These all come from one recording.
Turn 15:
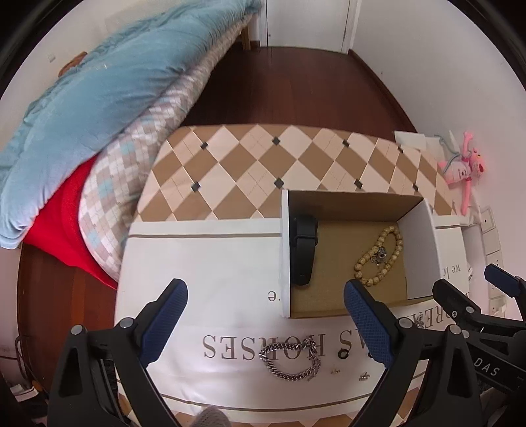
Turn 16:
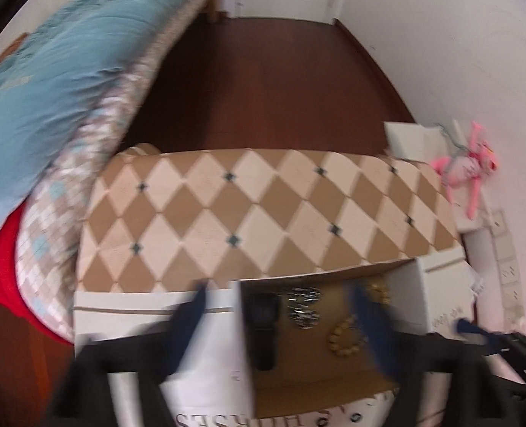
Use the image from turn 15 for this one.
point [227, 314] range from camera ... 219 millimeters
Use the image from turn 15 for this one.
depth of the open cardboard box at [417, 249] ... 202 millimeters
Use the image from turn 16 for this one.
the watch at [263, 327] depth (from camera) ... 181 millimeters
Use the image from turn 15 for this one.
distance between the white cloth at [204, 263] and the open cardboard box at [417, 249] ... 276 millimeters
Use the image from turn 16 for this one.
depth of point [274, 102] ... 1022 millimeters
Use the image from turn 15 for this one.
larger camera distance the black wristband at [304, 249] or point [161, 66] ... point [161, 66]
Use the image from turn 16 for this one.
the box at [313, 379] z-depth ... 205 millimeters
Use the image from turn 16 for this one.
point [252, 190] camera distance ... 293 millimeters
